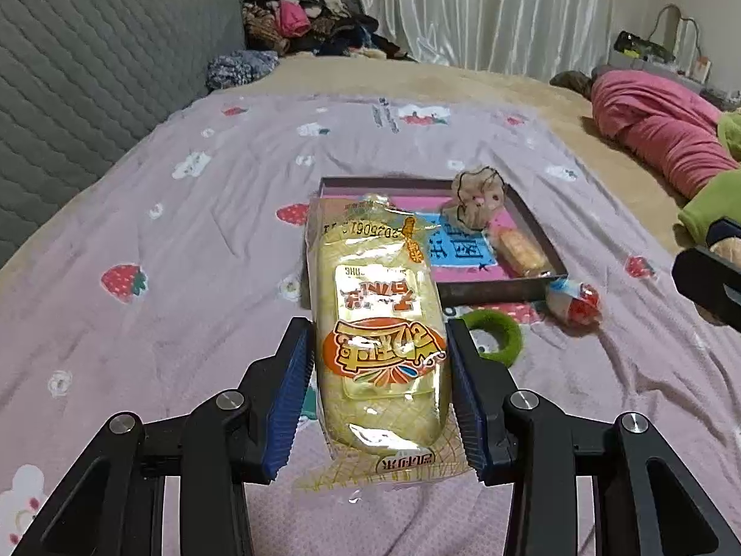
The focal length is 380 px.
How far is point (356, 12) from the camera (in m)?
2.25
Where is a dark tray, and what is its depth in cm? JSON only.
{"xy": [497, 286], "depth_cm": 40.9}
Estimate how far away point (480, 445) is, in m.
0.07
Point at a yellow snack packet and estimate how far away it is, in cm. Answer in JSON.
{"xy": [369, 277], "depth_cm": 11.5}
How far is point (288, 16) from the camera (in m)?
1.60
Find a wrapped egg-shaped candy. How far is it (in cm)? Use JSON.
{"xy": [573, 301], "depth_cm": 36.6}
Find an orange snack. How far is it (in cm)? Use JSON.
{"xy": [519, 249], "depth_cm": 45.4}
